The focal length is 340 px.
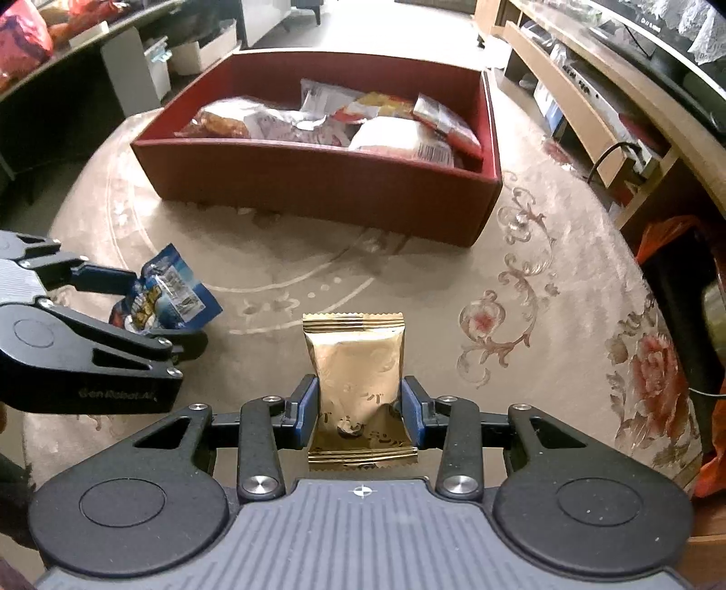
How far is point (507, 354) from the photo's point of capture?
0.207 m

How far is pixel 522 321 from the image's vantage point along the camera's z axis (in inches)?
8.57

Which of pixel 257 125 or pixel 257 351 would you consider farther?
pixel 257 125

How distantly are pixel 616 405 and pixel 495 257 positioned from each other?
14.8cm

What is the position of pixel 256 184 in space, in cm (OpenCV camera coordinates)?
(-7.7, -9.0, 22.7)

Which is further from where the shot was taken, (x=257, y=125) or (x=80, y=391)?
(x=257, y=125)

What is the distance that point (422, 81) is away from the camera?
0.283 meters

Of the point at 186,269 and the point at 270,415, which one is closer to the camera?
the point at 270,415

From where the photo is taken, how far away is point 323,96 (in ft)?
0.906

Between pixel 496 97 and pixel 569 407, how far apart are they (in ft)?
1.243

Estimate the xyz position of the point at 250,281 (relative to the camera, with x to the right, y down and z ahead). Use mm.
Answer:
(-78, -18, 227)

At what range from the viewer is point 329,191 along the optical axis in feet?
0.729

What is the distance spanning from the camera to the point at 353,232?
247 millimetres

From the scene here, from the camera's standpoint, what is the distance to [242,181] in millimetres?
228

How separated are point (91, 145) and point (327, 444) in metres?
0.805

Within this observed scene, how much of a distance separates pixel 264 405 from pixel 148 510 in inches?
2.07

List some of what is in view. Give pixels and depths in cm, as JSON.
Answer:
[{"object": "snack-filled red box", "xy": [318, 182], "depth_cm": 21.6}, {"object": "gold packet", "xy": [359, 386], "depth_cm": 13.9}]

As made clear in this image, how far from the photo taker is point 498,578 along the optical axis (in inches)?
1.33
